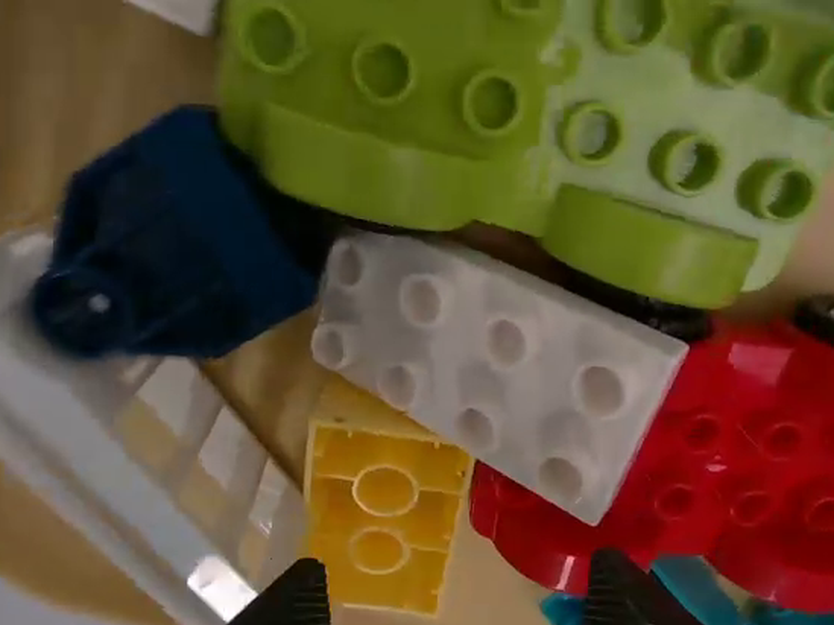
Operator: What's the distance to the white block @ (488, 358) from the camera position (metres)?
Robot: approximately 0.100 metres
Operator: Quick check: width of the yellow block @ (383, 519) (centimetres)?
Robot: approximately 3.2 centimetres
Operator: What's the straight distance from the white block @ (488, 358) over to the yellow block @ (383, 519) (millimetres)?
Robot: approximately 47 millimetres
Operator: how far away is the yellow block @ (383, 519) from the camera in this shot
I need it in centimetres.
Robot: approximately 12.5 centimetres
